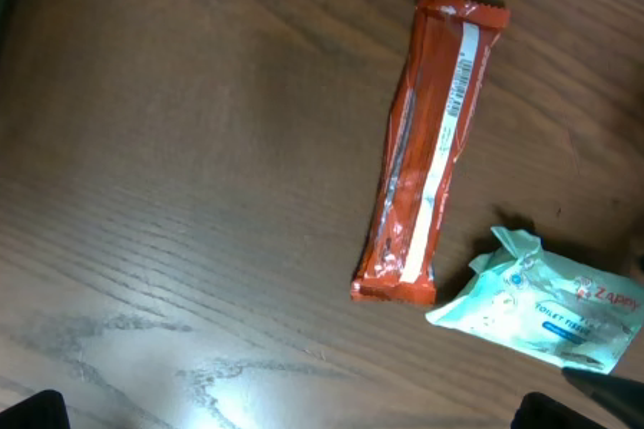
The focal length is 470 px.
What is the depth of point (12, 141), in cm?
26.4
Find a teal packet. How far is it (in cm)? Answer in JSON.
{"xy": [545, 304], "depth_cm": 28.0}
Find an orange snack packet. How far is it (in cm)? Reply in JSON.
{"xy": [459, 25], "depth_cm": 25.3}
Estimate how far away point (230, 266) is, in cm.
28.7
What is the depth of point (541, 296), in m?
0.279
